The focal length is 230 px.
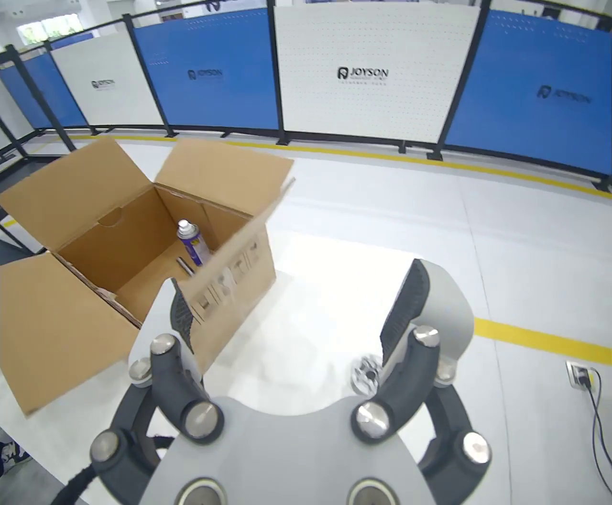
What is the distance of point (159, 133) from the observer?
2561 millimetres

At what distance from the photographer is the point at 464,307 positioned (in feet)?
0.256

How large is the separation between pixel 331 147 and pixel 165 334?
2.403 meters

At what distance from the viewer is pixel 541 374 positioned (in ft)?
2.779

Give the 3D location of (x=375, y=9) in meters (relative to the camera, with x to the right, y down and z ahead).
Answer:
(0.535, -1.731, 1.492)

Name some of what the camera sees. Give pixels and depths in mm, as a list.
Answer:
- can (189, 238): 470 mm
- box (72, 297): 293 mm

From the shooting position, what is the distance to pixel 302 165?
202.6cm

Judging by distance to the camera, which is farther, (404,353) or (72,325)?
(72,325)

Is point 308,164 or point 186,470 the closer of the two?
point 186,470

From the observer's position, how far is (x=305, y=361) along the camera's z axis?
387 mm

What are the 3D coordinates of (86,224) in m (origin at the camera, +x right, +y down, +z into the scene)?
(-0.396, -0.051, 0.409)

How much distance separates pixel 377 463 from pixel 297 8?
7.754 ft

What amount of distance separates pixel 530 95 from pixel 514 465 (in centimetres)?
231.3

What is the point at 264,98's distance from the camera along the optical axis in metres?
2.011

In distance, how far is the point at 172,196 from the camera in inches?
19.24

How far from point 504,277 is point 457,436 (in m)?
1.550

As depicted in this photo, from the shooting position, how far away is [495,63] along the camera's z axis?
148.8cm

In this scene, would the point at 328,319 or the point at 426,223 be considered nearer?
the point at 328,319
